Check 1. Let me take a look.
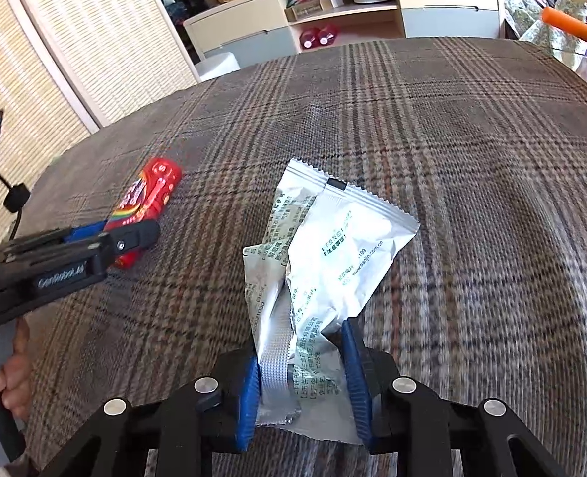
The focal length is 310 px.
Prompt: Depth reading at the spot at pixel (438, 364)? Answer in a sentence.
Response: The camera is 106 millimetres from the spot at pixel (438, 364).

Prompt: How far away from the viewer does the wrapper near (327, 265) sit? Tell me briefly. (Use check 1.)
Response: Somewhere near 113 millimetres.

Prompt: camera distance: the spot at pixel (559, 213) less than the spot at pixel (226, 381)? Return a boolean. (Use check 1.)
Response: False

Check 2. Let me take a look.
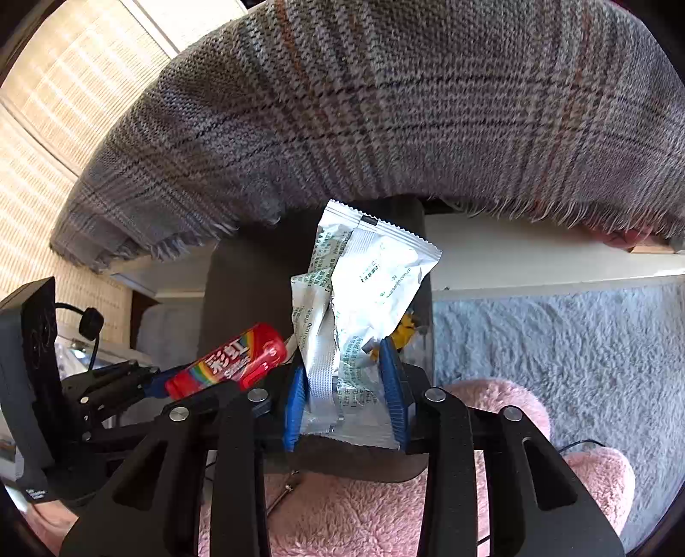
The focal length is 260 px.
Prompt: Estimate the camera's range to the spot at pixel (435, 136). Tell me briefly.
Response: Roughly 108 millimetres.

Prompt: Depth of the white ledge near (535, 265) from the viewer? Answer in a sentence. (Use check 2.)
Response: It's roughly 290 millimetres from the lens.

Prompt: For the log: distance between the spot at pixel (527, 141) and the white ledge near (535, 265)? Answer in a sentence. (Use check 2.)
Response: It's about 265 millimetres.

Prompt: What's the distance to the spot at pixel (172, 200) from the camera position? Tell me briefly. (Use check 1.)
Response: Estimated at 237 millimetres.

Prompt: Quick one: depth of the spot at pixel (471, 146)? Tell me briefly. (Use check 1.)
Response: Roughly 174 millimetres.

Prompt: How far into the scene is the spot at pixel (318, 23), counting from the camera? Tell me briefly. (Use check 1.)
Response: Looks like 1224 millimetres.

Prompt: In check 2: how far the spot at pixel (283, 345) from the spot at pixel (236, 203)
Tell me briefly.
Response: Around 106 millimetres, point to point.

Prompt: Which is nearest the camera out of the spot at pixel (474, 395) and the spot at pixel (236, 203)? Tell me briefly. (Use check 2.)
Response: Should be the spot at pixel (236, 203).

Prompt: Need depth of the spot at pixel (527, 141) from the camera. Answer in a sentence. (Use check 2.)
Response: The spot at pixel (527, 141) sits about 94 millimetres away.

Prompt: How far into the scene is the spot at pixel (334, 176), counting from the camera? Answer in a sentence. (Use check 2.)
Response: I'd estimate 148 millimetres.

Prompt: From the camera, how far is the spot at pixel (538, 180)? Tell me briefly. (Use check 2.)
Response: About 117 millimetres from the camera.

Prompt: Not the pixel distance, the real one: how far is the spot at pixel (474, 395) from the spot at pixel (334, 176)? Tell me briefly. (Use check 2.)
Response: Around 221 millimetres.

